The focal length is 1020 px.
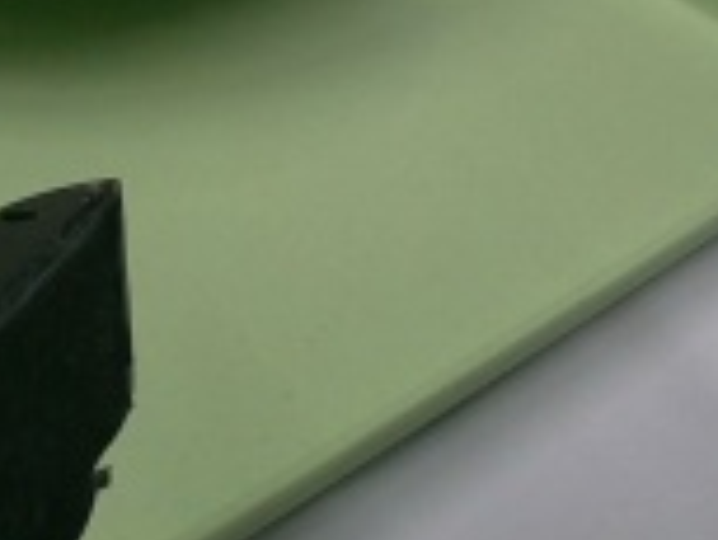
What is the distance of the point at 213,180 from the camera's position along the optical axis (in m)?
0.224

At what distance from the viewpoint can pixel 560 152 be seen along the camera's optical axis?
23.0 cm

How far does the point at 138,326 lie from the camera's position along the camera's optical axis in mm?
197

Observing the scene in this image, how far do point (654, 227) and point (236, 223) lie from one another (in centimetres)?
8.8

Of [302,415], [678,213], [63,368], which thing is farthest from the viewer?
[678,213]

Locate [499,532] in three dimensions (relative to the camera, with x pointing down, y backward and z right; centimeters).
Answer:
(4.3, -17.2, 2.3)

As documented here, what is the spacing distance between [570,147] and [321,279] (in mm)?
68

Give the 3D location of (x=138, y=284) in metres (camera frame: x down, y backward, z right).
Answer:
(0.002, -0.204, -0.043)

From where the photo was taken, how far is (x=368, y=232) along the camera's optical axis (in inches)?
8.41

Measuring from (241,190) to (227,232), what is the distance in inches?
0.50

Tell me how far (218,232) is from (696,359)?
0.099 m

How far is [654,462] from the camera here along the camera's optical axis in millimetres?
180

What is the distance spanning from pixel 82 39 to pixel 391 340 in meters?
0.123

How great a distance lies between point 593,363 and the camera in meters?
0.194

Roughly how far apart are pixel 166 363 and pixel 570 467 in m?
0.075

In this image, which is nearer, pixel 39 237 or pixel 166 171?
pixel 39 237

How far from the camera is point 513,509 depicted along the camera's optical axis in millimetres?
174

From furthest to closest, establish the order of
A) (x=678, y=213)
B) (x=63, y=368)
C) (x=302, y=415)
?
1. (x=678, y=213)
2. (x=302, y=415)
3. (x=63, y=368)

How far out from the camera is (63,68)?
251mm

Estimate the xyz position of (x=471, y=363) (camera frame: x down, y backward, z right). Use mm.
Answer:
(16, -181, 20)

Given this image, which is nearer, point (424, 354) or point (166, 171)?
point (424, 354)

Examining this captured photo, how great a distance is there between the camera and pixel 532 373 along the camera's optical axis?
0.193 metres

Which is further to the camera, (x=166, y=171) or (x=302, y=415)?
(x=166, y=171)
